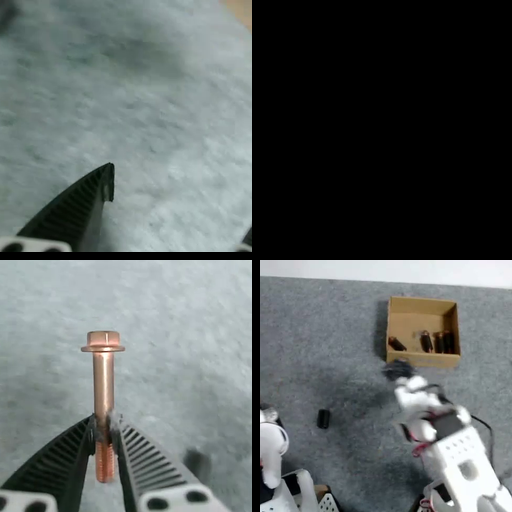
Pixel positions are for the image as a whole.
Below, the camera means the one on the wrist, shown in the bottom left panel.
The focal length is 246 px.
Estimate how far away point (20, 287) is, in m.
0.390
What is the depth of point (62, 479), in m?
0.086
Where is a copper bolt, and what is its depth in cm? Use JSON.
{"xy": [103, 378], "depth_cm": 12.3}
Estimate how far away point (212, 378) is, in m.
0.295
